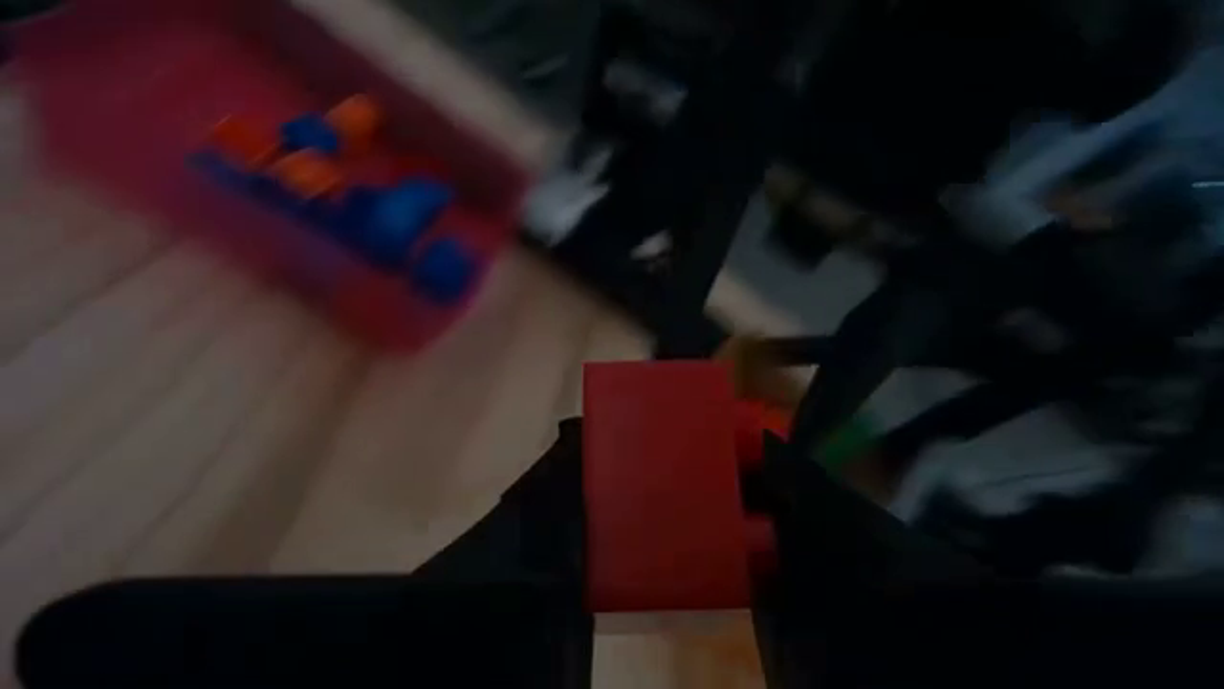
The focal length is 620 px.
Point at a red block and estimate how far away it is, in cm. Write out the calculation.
Location: (658, 485)
Edges: (663, 362), (670, 609)
Span in the image = √((670 − 663)² + (609 − 362)²) = 247 px
True span ≈ 3.1 cm
Distance from the camera = focal length × true span ÷ span in the image = 620 × 3.1 ÷ 247 = 7.8 cm
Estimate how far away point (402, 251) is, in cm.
38.8
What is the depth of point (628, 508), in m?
0.074
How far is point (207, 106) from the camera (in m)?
0.415
